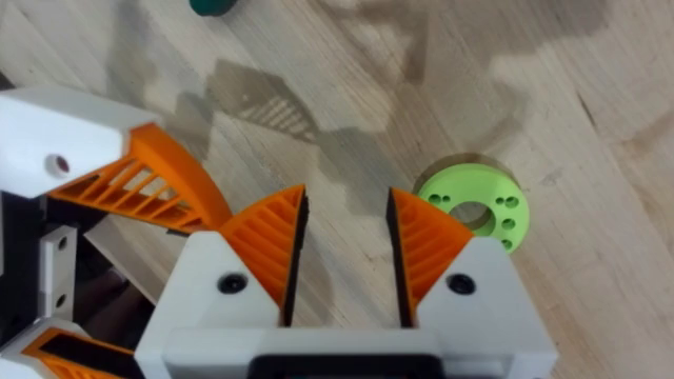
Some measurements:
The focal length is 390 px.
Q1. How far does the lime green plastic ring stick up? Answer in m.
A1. It's 0.020 m tall.

